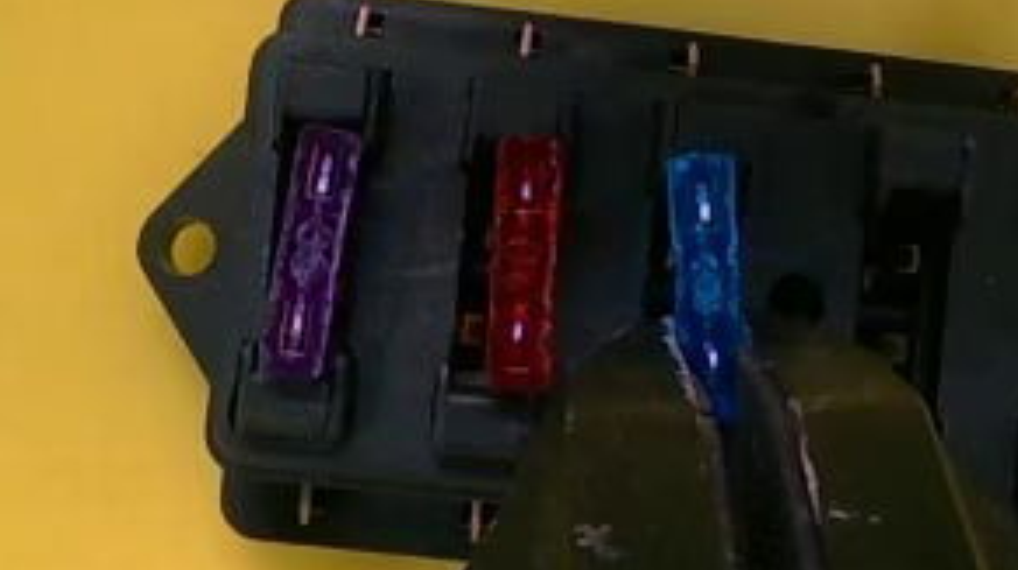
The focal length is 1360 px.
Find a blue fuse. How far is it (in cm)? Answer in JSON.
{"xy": [704, 176], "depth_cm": 10.5}
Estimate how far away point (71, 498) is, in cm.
12.2
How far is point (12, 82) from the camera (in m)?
0.124
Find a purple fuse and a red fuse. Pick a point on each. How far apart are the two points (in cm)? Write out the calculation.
Purple fuse: pixel (323, 166), depth ≈ 11.1 cm
Red fuse: pixel (526, 201), depth ≈ 11.2 cm
Gap across the image ≈ 1.7 cm
Depth gap = 11.2 − 11.1 = 0.1 cm
Total distance = √(gap across the image² + depth gap²) = √(1.7² + 0.1²) = 1.7 cm
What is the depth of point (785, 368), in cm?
8.8
